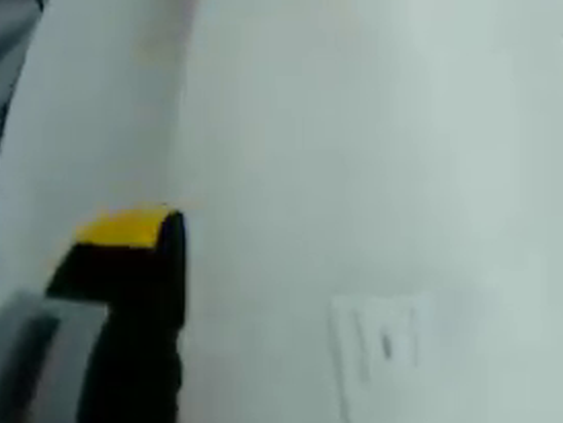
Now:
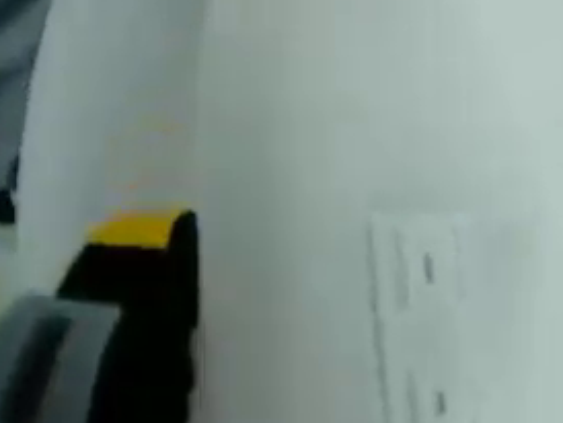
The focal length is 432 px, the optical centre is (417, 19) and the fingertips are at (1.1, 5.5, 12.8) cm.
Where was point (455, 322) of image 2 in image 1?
[415, 393]
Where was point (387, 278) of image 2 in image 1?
[349, 355]
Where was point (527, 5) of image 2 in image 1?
[473, 108]
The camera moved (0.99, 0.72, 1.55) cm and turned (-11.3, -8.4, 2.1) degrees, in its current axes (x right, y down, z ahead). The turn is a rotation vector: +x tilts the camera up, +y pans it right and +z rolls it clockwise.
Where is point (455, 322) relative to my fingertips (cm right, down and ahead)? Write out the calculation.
Same point in image 1: (415, 393)
Lens distortion: too large to triangulate
Estimated depth ~ 13.5 cm
Right of the camera ~ 1.5 cm
Down from the camera ~ 11.6 cm
Offset = (right, down, depth) - fingertips = (1.5, 11.6, 13.5) - (1.1, 5.5, 12.8) = (0.4, 6.1, 0.7) cm
Is that point where the fingertips would close? no
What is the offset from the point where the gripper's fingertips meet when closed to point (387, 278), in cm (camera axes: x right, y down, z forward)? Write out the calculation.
Same point in image 1: (349, 355)
Lens distortion: too large to triangulate
Estimated depth ~ 14.1 cm
Right of the camera ~ -1.1 cm
Down from the camera ~ 9.7 cm
Offset = (right, down, depth) - fingertips = (-1.1, 9.7, 14.1) - (1.1, 5.5, 12.8) = (-2.2, 4.2, 1.3) cm
Is that point where the fingertips would close? no
